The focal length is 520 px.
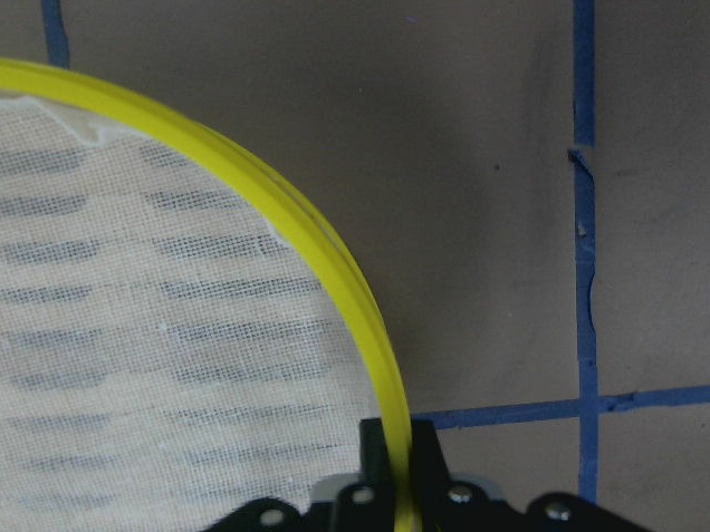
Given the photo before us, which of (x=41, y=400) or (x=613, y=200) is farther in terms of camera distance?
(x=613, y=200)

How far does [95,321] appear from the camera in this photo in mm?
164

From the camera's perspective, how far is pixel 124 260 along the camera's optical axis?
160 mm

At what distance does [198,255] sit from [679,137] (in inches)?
9.09

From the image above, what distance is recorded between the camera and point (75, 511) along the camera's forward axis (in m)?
0.174

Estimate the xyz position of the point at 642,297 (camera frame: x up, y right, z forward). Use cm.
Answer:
(-1.6, 14.5, 26.1)

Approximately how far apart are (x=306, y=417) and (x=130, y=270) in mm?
72

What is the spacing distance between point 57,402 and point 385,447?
0.358 ft

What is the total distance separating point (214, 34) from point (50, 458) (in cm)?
18.4

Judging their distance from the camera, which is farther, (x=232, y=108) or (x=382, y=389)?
(x=232, y=108)

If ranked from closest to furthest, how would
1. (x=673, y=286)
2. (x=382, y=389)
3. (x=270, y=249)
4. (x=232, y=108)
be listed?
1. (x=382, y=389)
2. (x=270, y=249)
3. (x=232, y=108)
4. (x=673, y=286)

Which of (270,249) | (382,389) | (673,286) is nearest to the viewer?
(382,389)

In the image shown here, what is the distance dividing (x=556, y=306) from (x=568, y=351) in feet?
0.083

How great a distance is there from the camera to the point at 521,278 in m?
0.257

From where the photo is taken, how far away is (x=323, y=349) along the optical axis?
16.1 centimetres

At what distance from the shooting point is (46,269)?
0.160m

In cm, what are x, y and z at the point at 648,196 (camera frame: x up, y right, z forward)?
(3.4, 14.3, 25.3)

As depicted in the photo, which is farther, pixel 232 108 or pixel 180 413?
pixel 232 108

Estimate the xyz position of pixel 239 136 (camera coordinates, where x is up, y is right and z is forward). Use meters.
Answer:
(0.060, -0.054, 0.242)

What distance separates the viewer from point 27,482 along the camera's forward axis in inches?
6.75

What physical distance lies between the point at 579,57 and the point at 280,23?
13.9 centimetres

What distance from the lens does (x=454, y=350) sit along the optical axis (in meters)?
0.262

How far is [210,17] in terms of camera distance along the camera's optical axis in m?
0.233
